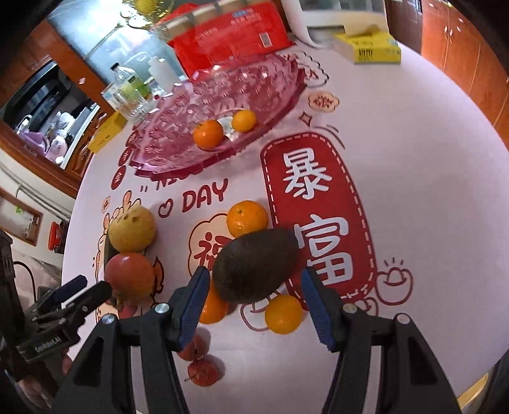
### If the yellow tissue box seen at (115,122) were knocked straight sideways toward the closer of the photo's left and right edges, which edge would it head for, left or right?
Left.

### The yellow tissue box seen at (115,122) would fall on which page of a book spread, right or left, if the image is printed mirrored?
Right.

